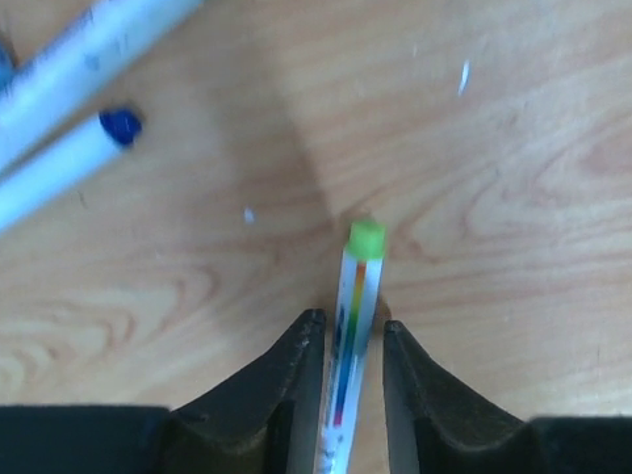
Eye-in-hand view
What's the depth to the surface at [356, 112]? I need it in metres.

The surface at [356, 112] sits about 0.127 m away.

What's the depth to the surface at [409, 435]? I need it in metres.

The surface at [409, 435] sits about 0.087 m away.

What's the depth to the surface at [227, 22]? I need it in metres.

The surface at [227, 22] sits about 0.120 m away.

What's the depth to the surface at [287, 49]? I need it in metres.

The surface at [287, 49] sits about 0.121 m away.

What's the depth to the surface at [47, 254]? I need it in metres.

The surface at [47, 254] sits about 0.143 m away.

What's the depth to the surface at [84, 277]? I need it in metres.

The surface at [84, 277] sits about 0.146 m away.

